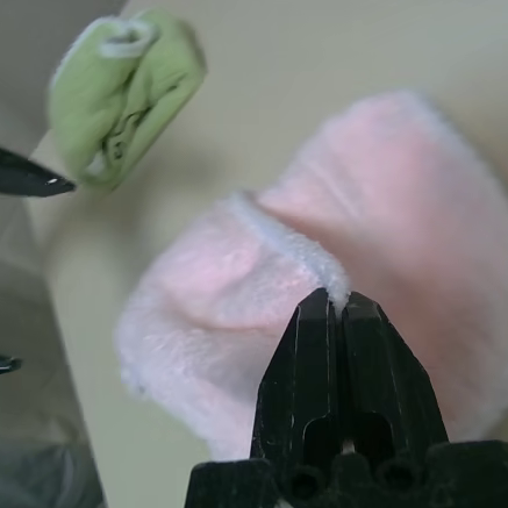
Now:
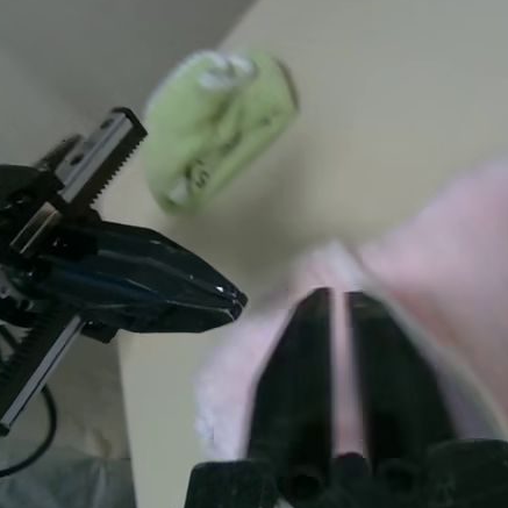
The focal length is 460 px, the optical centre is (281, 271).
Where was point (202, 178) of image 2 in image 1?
[119, 150]
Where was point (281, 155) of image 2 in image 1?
[194, 118]
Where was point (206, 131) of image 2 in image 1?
[115, 102]
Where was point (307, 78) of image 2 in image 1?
[211, 38]
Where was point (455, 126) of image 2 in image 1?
[349, 74]
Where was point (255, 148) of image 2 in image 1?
[167, 114]
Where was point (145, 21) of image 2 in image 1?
out of view
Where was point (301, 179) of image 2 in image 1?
[214, 141]
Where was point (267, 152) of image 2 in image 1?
[180, 117]
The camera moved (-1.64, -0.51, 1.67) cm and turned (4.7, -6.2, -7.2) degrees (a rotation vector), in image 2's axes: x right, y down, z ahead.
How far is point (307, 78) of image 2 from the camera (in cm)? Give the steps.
In image 1: (211, 38)
Lens distortion: small
Corrected for the turn = (211, 38) rotated by (-4.7, 6.2, 7.2) degrees = (289, 82)
Disparity in x = 289 - 307 = -18 px
Pixels from centre = 289 - 281 = 8 px
Depth = (focal length * move right - pixels from centre * move ahead) / disparity = (460 * (-1.64) - 8 * 1.67) / (-18) = (-754.4 - 13.36) / (-18) = -767.76 / (-18) = 42.7 cm
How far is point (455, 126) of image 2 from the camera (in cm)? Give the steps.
In image 1: (349, 74)
Lens distortion: small
Corrected for the turn = (349, 74) rotated by (-4.7, 6.2, 7.2) degrees = (420, 126)
Disparity in x = 420 - 455 = -35 px
Pixels from centre = 420 - 281 = 139 px
Depth = (focal length * move right - pixels from centre * move ahead) / disparity = (460 * (-1.64) - 139 * 1.67) / (-35) = (-754.4 - 232.13) / (-35) = -986.53 / (-35) = 28.2 cm
